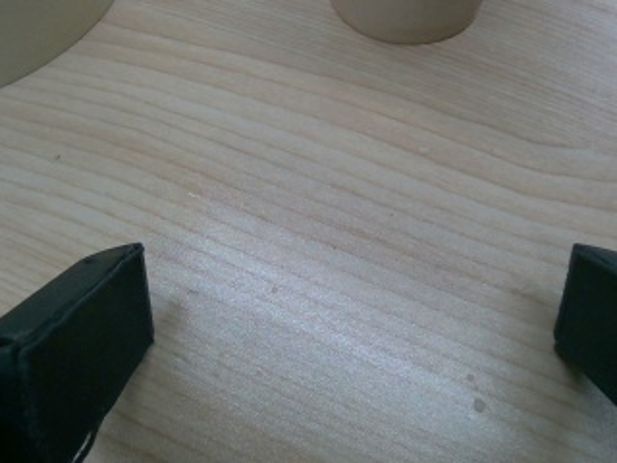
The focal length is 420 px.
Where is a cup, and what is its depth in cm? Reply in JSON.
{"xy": [400, 22], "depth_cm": 13.1}
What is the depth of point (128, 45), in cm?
14.0
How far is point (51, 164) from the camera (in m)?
0.119
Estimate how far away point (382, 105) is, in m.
0.128
